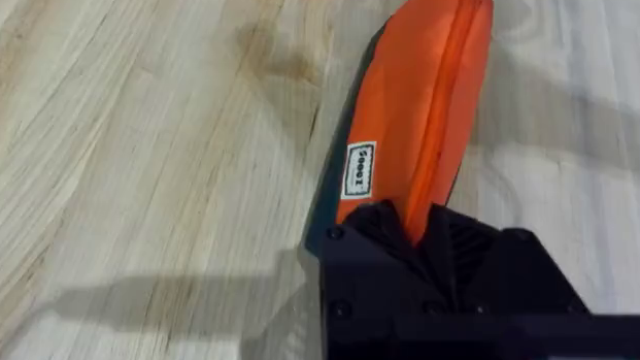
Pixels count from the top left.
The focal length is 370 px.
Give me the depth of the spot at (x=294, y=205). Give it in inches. 10.2 in
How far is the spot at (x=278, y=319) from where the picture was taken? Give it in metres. 0.230 m
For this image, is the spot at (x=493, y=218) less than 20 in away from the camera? yes
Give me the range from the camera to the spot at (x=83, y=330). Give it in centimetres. 20.7 cm
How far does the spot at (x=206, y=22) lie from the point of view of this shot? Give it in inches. 11.7 in
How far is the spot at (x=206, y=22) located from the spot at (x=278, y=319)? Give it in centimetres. 23.0 cm
